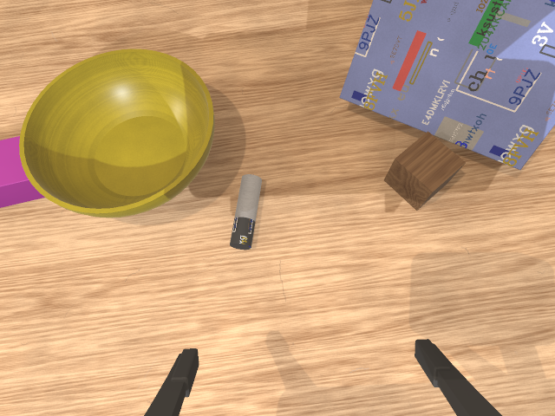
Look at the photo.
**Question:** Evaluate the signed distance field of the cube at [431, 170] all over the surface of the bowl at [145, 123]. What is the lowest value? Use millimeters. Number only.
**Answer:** 116

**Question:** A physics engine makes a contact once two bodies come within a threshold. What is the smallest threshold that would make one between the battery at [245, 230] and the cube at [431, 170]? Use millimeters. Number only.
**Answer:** 86

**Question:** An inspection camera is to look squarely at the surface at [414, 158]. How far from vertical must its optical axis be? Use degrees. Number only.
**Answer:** 0

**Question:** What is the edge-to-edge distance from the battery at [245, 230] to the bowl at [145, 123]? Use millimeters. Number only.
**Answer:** 28

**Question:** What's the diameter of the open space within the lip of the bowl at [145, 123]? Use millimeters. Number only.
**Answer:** 117

